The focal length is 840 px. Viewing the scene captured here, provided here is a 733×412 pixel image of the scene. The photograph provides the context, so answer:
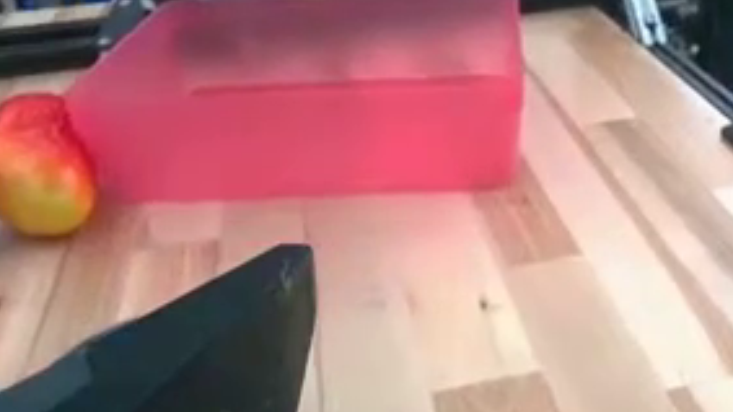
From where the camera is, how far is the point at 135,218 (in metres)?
0.497

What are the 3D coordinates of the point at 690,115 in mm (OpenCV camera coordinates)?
(212, -59, 523)

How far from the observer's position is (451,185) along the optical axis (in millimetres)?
475

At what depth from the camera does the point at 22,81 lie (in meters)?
0.703

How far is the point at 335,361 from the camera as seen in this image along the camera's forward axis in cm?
36.8

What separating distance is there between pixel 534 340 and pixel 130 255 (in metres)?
0.219

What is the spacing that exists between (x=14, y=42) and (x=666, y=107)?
0.538 metres

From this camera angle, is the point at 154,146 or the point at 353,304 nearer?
the point at 353,304

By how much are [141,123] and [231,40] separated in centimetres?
16.2

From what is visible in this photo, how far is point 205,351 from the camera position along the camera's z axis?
80 mm

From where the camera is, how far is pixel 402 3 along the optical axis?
0.592 meters

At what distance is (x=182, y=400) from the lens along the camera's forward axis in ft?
0.252

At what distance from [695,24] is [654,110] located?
26.0 cm

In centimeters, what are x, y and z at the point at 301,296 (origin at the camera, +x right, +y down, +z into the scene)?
(-0.7, 1.1, 10.4)

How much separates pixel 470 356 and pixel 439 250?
0.268 ft

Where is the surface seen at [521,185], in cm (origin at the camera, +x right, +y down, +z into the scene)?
(8.9, -1.2, 47.4)

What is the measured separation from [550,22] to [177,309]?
66.1 cm

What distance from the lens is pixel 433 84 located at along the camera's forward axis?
439mm

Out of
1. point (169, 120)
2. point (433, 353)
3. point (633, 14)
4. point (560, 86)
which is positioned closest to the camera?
point (433, 353)

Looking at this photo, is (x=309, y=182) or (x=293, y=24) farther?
(x=293, y=24)

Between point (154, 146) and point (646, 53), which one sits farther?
point (646, 53)

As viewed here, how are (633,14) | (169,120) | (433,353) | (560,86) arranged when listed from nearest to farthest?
1. (433,353)
2. (169,120)
3. (560,86)
4. (633,14)

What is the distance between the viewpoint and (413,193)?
481 millimetres
